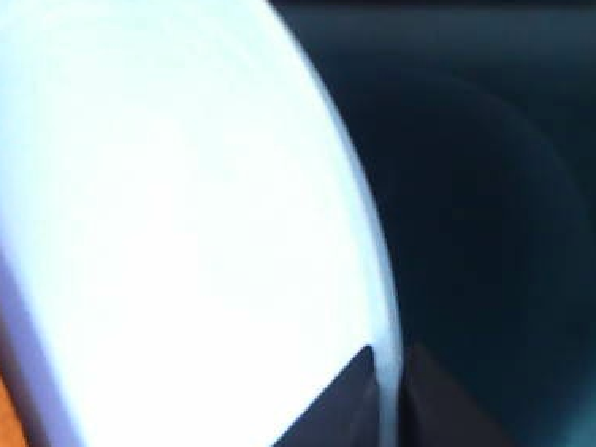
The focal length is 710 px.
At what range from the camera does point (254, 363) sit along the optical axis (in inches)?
5.87

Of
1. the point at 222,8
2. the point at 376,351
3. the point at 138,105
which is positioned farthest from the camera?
the point at 138,105

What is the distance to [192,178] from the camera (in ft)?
0.508

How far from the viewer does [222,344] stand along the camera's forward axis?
15.5 centimetres

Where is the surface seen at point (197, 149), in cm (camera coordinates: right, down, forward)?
(-2.1, -1.6, 15.3)

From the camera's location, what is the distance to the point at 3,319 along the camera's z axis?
20.2cm

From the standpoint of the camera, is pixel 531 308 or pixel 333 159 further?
pixel 531 308

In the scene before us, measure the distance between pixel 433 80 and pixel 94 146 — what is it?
8.7 centimetres

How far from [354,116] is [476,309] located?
6.4 cm

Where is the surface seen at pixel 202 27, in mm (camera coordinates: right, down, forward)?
(-19, -39, 145)

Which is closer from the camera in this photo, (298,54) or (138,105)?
(298,54)

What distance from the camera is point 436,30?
188mm

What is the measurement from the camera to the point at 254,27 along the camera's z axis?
13.7 centimetres

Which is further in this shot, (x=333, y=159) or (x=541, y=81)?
(x=541, y=81)

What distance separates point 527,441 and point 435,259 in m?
0.050

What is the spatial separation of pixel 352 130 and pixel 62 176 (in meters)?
0.076

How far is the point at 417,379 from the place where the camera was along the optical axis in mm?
104

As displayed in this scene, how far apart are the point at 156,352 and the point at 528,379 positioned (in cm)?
8.8

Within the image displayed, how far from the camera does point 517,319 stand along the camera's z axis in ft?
0.565

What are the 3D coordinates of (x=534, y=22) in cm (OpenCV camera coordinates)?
(6.0, -5.1, 17.3)

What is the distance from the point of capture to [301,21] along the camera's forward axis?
21.2 centimetres

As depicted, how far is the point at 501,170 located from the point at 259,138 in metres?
0.069

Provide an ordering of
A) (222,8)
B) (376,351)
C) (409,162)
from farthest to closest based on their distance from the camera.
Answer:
1. (409,162)
2. (222,8)
3. (376,351)
